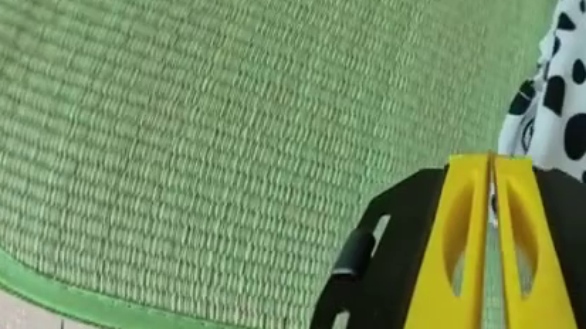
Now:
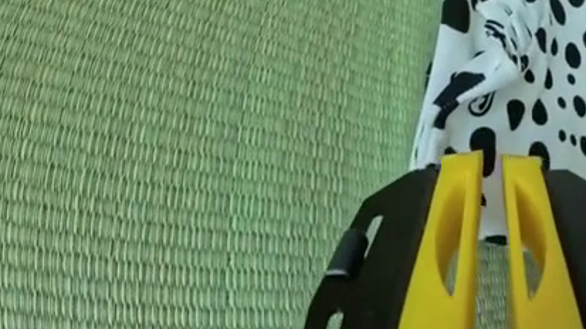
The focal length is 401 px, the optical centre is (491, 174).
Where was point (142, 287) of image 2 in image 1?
[286, 206]
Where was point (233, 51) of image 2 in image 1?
[385, 36]
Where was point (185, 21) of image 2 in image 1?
[349, 6]
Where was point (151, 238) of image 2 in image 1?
[301, 171]
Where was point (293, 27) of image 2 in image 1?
[435, 23]
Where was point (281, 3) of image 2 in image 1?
[428, 1]
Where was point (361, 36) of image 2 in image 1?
[489, 37]
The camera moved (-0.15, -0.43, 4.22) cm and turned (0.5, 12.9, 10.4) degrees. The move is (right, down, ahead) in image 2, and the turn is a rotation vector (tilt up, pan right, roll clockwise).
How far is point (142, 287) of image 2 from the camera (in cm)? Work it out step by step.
Match in image 1: (286, 206)
Lens distortion: too large to triangulate
Depth by eye ≈ 11.7 cm
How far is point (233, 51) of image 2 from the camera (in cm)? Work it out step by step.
Match in image 1: (385, 36)
Lens distortion: too large to triangulate
Depth by eye ≈ 16.4 cm
